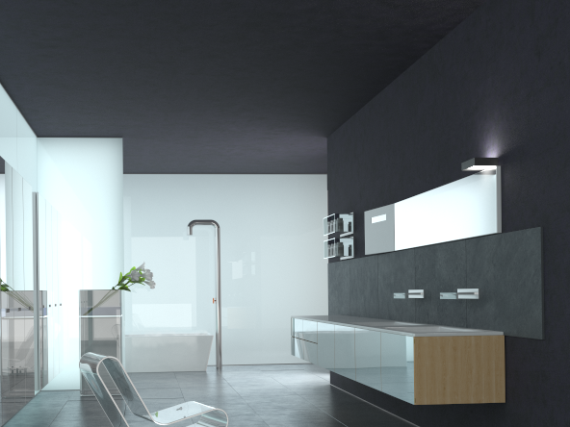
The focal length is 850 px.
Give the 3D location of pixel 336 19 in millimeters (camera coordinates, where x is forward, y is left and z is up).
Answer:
(7661, -440, 1676)

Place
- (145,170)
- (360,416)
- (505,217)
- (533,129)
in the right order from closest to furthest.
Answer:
(533,129) < (505,217) < (360,416) < (145,170)

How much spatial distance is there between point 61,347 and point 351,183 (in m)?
4.60

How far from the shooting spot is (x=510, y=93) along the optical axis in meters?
6.79

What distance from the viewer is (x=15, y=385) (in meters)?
7.45

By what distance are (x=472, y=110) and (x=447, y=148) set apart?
2.15 feet

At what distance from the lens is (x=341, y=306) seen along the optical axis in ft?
40.1

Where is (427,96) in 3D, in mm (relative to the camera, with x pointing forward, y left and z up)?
(8704, -1407, 1145)

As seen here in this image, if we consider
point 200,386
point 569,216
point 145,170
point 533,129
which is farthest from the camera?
point 145,170

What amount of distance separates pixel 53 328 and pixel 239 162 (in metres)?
5.81

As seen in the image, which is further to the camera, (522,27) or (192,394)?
(192,394)

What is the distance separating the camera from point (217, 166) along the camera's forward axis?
52.6 feet

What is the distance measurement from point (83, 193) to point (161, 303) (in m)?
4.36

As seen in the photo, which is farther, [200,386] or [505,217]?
[200,386]

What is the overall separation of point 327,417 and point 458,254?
2799 millimetres

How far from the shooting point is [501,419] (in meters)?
6.81

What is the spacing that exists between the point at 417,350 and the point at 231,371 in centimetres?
899

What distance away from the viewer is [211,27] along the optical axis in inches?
306

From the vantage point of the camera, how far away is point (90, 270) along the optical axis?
1256cm

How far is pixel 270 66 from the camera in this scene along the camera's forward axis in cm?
914

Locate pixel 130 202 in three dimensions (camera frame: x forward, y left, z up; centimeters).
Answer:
(1656, 301, 22)

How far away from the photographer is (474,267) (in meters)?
7.38

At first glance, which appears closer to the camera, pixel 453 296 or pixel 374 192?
pixel 453 296
